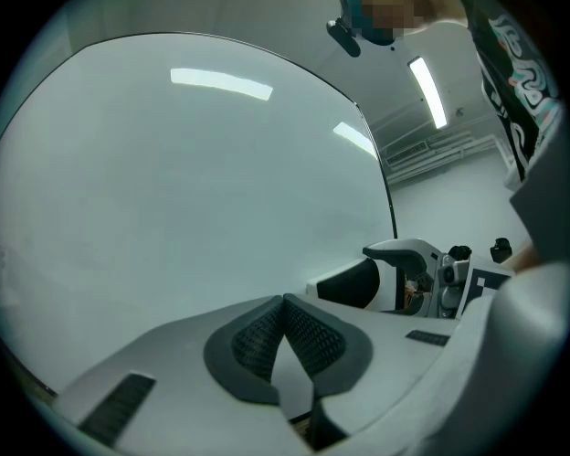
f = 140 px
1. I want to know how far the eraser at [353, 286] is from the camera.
15.4 centimetres
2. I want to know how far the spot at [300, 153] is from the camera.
19.5 centimetres
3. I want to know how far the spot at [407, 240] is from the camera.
16.0 centimetres
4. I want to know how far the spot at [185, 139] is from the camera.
12.0 centimetres
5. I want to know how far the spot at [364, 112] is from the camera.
187.6 centimetres
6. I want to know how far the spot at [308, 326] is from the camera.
7.0 centimetres
